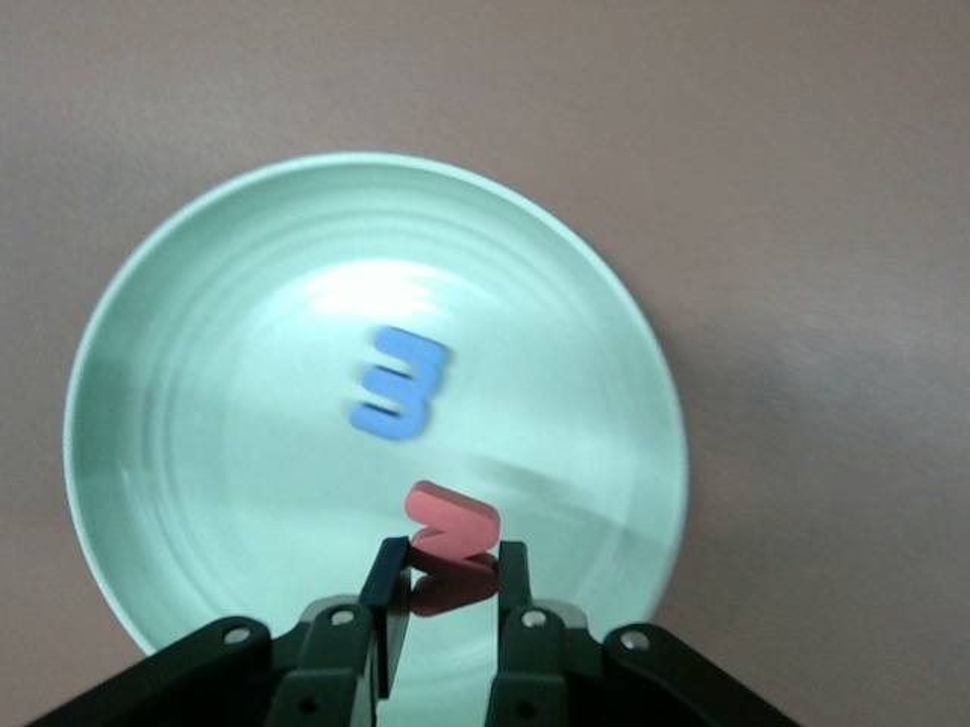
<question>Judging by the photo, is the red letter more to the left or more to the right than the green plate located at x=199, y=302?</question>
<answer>right</answer>
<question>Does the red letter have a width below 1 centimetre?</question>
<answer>no</answer>
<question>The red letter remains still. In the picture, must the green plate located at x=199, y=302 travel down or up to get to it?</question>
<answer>down</answer>
